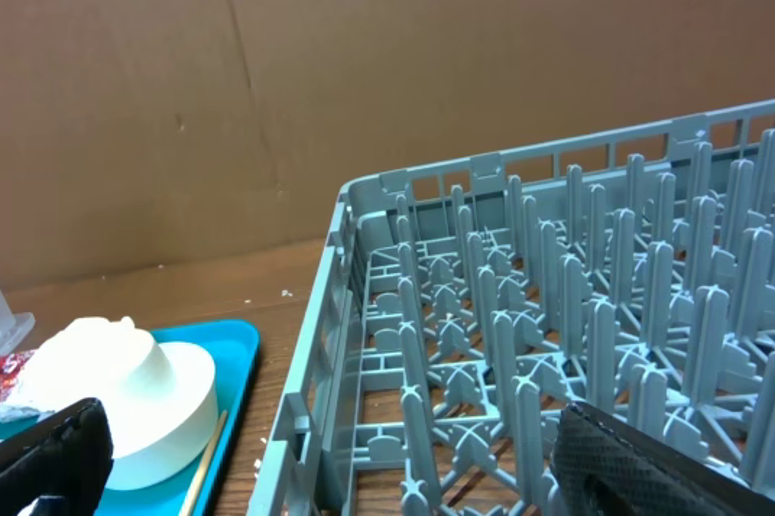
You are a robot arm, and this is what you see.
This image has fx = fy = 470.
gripper advance to level with the grey dish rack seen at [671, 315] (inches): 8.6
gripper advance to level with the teal tray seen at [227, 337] (inches): 12.5
the grey dish rack side relative to gripper (left/right): right
side shift to align with the teal tray (inches; count left as positive): 4.1
